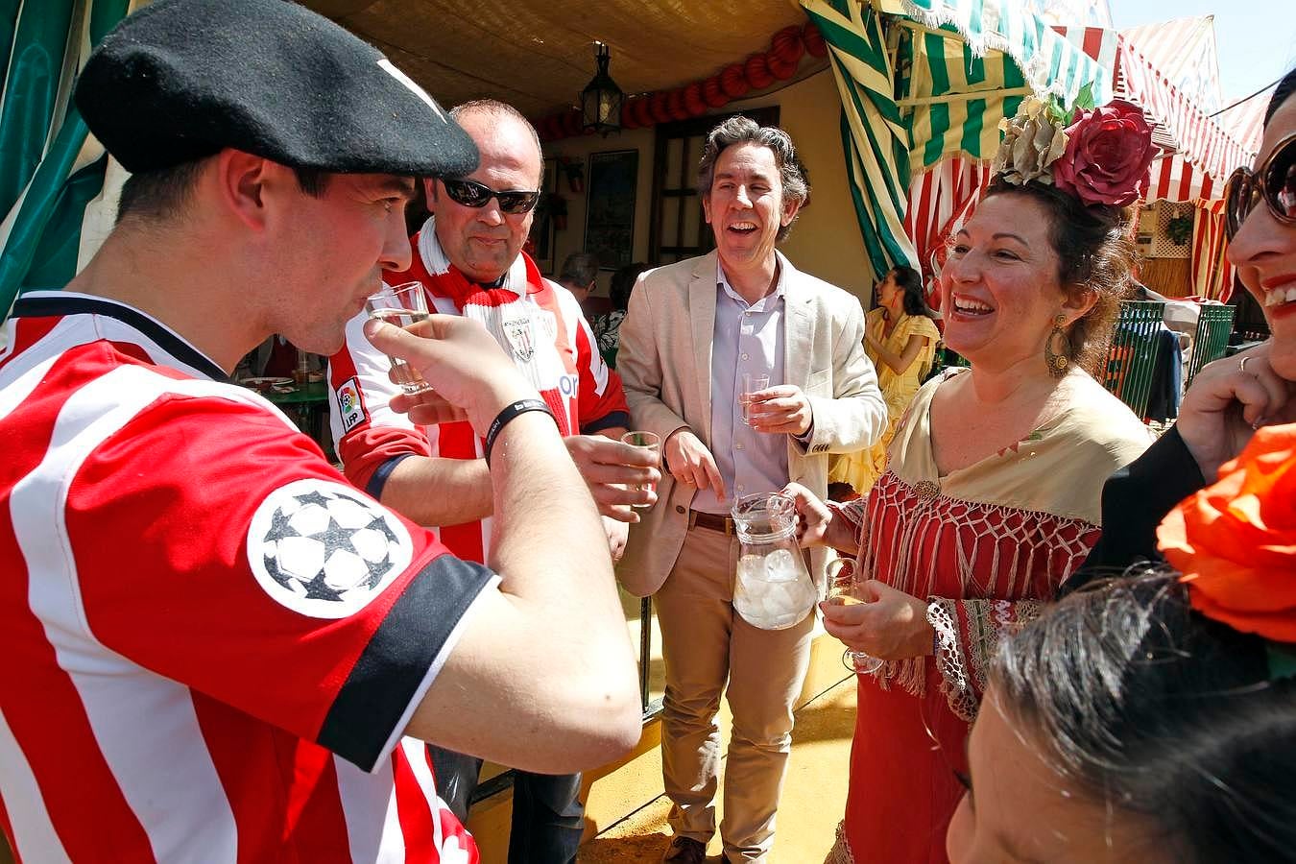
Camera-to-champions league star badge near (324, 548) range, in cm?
42.1
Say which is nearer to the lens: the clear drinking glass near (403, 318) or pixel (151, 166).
pixel (151, 166)
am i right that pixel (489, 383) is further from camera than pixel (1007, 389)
No
